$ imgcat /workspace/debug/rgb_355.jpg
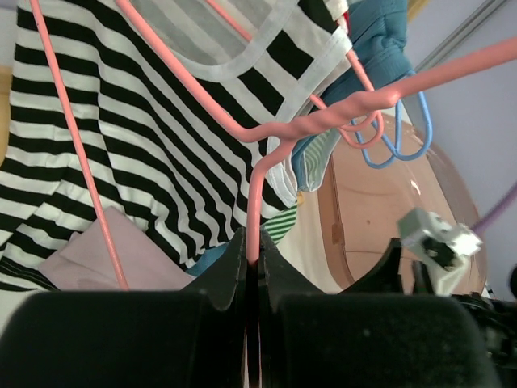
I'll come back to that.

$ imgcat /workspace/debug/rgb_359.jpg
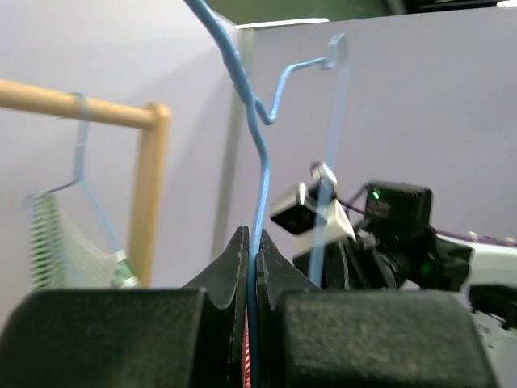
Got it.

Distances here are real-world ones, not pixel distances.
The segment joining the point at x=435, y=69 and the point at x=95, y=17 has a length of 0.708 m.
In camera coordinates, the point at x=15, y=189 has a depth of 0.610 m.
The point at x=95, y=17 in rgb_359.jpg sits 0.648 m from the camera.
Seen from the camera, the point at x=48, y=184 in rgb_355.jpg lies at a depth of 0.415 m.
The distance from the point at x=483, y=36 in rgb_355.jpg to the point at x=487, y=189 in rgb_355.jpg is 0.402 m.
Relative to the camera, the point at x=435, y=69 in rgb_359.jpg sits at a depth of 0.634 m.
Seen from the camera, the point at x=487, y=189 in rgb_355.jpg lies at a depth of 0.809 m.
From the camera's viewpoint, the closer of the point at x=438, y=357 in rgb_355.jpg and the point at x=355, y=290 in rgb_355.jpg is the point at x=438, y=357 in rgb_355.jpg.
